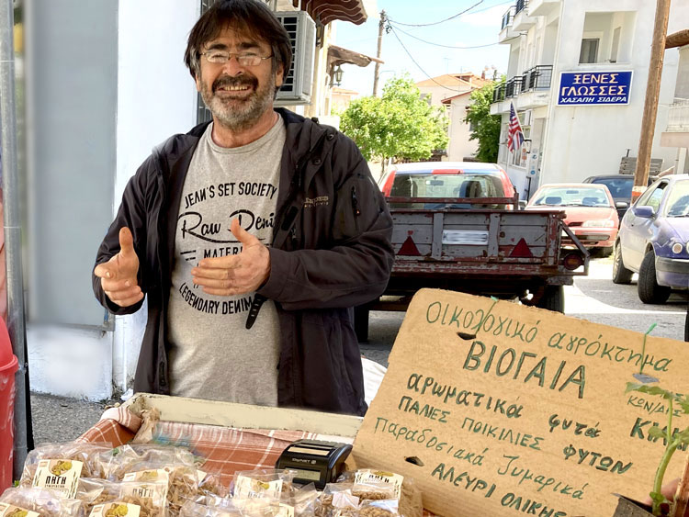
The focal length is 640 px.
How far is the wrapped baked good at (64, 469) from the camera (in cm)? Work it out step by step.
Opposite edges: (22, 471), (103, 471)
Actual size ~ 15.0 cm
Apparent size = 103 - 22 = 81 px
Distance from the camera = focal length * actual size / apparent size = 640 * 15.0 / 81 = 118.5 cm
